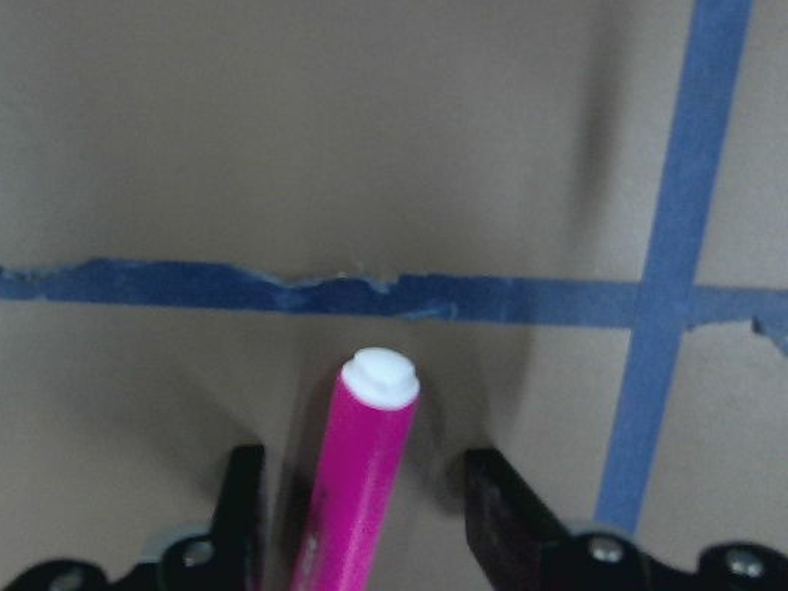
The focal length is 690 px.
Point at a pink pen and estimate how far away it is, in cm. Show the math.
Location: (367, 471)
Endpoints: (318, 464), (393, 483)
Apparent size = √((393 - 318)² + (483 - 464)²) = 77 px
Physical size ≈ 1.6 cm
Depth = focal length · physical size / apparent size = 690 · 1.6 / 77 = 14.3 cm
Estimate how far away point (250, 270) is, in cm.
13.6
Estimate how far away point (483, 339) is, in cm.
13.9
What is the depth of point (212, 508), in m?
0.155
